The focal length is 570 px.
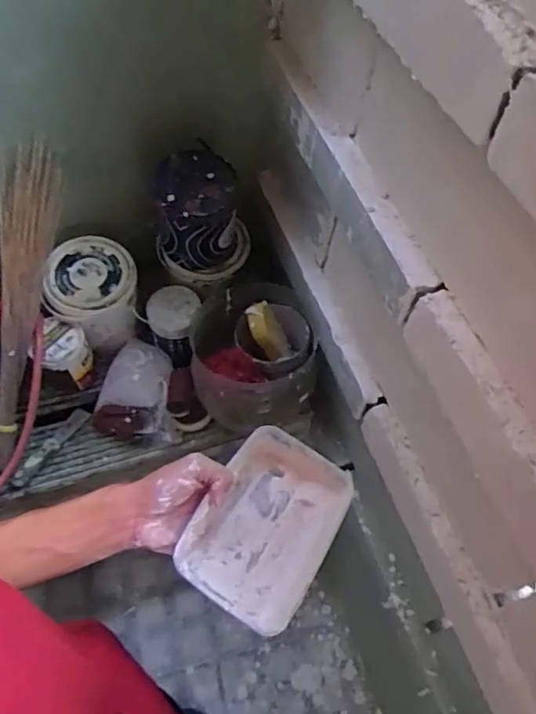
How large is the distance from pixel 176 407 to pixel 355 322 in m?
0.38

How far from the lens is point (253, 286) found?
1.10 m

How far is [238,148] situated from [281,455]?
31.30 inches

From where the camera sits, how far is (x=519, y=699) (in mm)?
699

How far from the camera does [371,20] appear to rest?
615 millimetres

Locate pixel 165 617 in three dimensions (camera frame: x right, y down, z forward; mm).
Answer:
(-256, 652, 1416)

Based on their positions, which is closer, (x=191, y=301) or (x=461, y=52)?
(x=461, y=52)

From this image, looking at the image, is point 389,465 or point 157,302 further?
point 157,302

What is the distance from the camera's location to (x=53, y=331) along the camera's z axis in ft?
3.42

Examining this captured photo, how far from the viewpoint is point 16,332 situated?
1001mm

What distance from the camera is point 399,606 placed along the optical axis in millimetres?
1011

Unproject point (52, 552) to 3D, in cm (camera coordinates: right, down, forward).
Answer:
(-18.1, 16.4, 47.5)

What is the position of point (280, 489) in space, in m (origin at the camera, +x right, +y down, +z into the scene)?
(0.012, 0.133, 0.567)

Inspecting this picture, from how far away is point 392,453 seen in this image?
87.5 centimetres

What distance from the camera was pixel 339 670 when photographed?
1384 millimetres

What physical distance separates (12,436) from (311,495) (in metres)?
0.70

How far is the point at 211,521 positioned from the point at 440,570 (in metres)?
0.42

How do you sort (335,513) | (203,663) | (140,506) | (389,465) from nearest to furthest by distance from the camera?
(140,506) → (335,513) → (389,465) → (203,663)

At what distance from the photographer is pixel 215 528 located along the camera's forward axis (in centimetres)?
53.6

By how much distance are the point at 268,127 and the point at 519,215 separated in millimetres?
568

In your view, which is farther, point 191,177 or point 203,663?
point 203,663

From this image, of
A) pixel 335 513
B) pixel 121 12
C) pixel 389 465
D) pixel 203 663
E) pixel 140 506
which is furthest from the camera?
pixel 203 663

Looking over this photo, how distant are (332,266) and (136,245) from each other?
434mm
